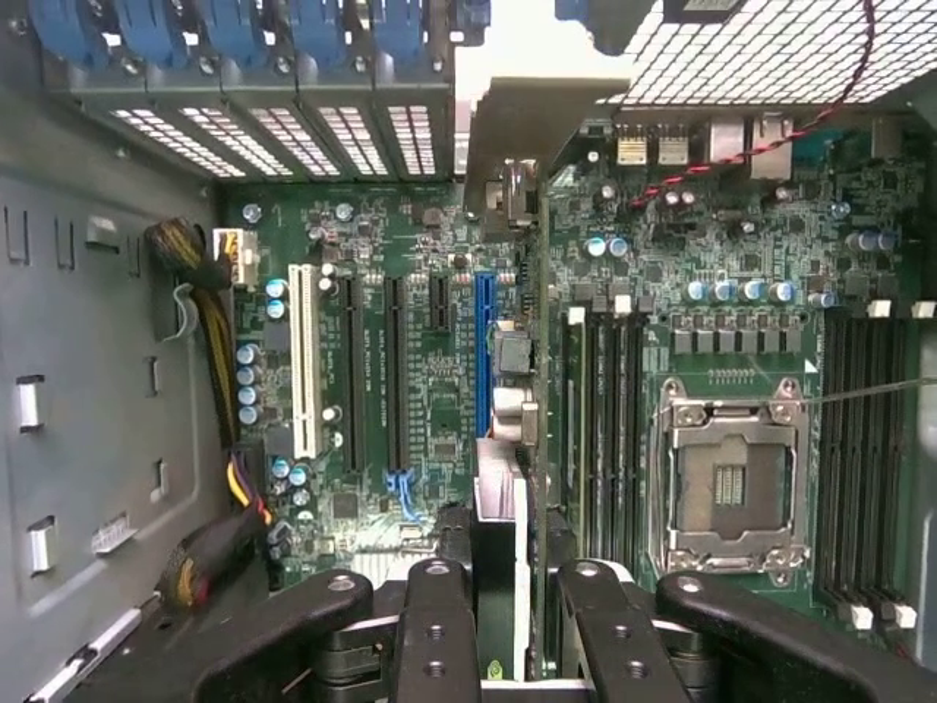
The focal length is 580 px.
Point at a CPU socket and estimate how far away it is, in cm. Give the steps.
Pixel: (726, 486)
Edges: (728, 399), (728, 571)
Size in the image = 571 - 399 = 172 px
Real size ~ 8.4 cm
Distance = focal length * real size / size in the image = 580 * 8.4 / 172 = 28.3 cm
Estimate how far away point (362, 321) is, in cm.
26.5
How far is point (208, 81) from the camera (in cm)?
15.3
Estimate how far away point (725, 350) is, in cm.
26.2
